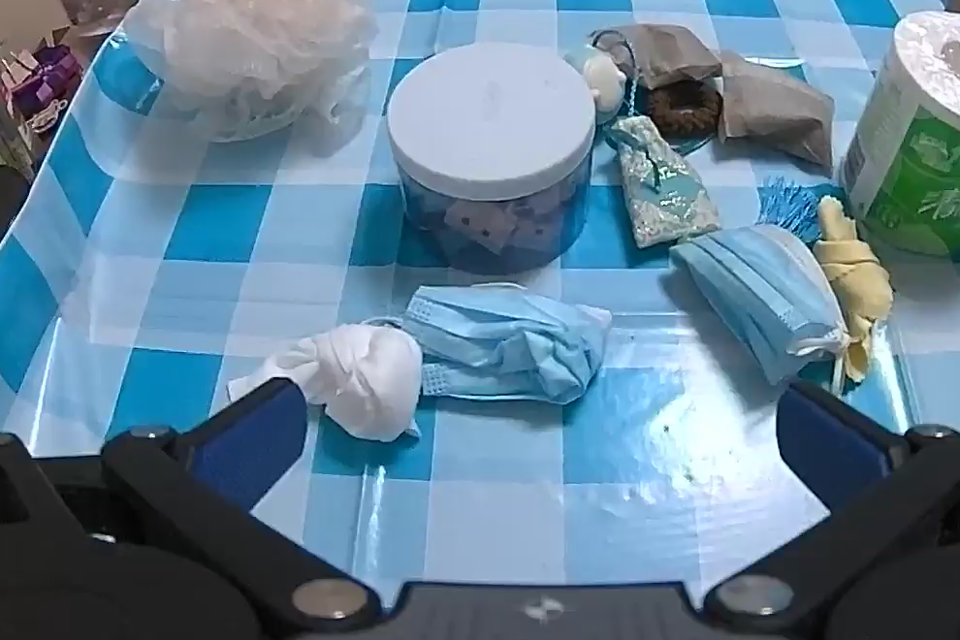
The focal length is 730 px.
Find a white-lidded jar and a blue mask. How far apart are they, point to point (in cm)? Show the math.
White-lidded jar: pixel (489, 125), depth ~ 32.3 cm
Blue mask: pixel (489, 339), depth ~ 30.0 cm
Gap in the image plane ~ 9.2 cm
Depth gap = 32.3 - 30.0 = 2.3 cm
Distance = sqrt(gap in the image plane**2 + depth gap**2) = sqrt(9.2**2 + 2.3**2) = 9.5 cm
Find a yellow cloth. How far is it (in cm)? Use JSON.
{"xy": [849, 265], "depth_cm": 32.9}
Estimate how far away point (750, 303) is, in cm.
30.4
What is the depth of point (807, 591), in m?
0.058
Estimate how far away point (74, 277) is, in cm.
31.9
